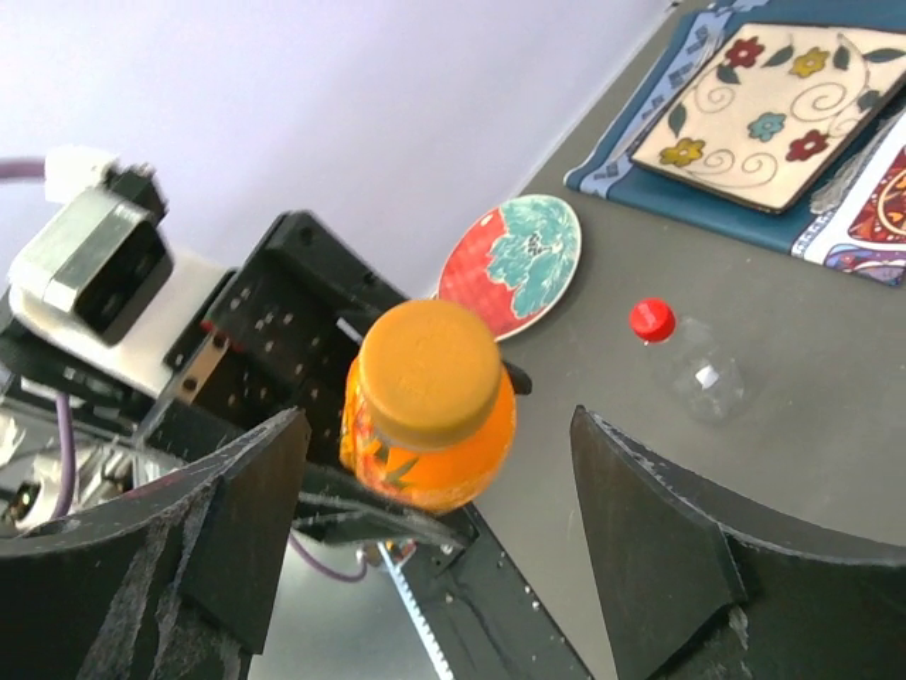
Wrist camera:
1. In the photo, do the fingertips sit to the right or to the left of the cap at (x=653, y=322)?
left
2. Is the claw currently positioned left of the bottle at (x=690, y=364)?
yes
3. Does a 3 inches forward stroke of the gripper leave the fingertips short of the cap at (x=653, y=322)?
yes
